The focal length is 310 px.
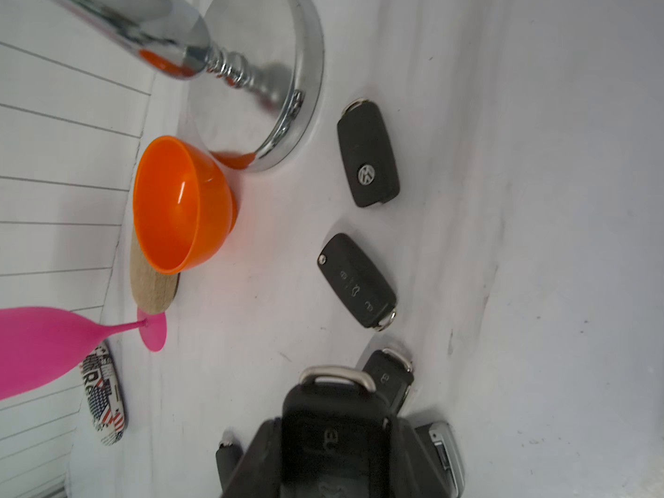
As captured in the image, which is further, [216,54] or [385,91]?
[216,54]

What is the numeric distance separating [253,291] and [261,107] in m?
0.153

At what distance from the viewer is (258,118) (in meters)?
0.262

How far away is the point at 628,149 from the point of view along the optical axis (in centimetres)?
14.8

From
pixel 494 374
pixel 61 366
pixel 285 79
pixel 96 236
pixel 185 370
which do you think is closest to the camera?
pixel 494 374

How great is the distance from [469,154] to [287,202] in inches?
5.91

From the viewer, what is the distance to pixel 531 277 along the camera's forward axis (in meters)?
0.172

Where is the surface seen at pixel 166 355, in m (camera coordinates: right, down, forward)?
(-0.214, 0.129, 0.407)

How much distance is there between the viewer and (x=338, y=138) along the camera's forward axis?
0.797 ft

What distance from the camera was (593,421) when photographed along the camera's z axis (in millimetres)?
157

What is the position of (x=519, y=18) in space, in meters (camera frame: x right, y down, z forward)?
(0.102, -0.116, 0.172)

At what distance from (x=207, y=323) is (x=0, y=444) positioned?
0.537 m

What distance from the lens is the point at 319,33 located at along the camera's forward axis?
24.5 cm

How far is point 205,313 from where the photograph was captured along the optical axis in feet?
1.158

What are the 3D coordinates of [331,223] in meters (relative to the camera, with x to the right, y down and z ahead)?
(0.000, -0.019, 0.249)

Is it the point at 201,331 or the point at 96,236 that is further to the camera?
the point at 96,236

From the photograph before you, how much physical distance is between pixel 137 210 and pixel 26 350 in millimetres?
161

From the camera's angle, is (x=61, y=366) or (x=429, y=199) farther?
(x=61, y=366)

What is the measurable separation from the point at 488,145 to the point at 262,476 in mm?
186

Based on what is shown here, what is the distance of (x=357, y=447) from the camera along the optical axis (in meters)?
0.080

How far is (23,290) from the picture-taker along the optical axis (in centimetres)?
44.5

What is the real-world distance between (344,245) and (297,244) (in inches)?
2.34

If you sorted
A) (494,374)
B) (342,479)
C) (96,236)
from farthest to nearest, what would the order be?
(96,236) → (494,374) → (342,479)
